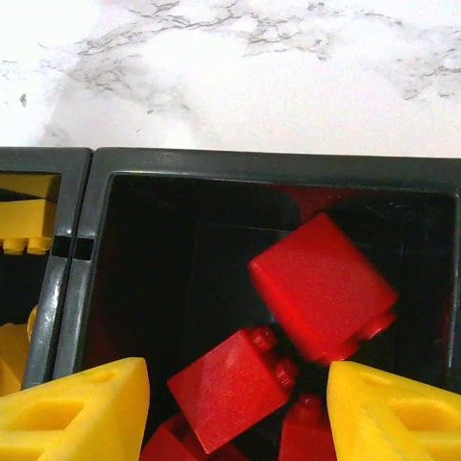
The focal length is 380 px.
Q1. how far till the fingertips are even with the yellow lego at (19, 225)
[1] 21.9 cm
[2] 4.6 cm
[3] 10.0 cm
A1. [3] 10.0 cm

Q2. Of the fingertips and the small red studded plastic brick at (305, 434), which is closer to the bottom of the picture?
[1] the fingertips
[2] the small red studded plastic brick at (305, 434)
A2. [2] the small red studded plastic brick at (305, 434)

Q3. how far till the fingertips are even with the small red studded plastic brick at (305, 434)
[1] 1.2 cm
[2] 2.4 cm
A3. [2] 2.4 cm

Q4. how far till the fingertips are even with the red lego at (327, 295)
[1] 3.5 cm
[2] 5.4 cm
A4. [1] 3.5 cm

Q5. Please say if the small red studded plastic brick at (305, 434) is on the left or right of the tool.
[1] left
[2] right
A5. [2] right

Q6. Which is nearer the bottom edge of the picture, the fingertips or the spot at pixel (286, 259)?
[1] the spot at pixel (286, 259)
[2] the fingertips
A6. [2] the fingertips

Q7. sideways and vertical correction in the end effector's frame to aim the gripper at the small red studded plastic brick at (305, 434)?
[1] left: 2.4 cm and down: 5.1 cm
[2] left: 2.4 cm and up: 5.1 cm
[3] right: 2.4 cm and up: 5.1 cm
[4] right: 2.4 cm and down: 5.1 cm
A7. [4] right: 2.4 cm and down: 5.1 cm

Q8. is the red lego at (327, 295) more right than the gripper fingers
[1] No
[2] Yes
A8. [2] Yes

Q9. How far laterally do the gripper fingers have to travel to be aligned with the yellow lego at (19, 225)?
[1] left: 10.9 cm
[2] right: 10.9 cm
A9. [1] left: 10.9 cm

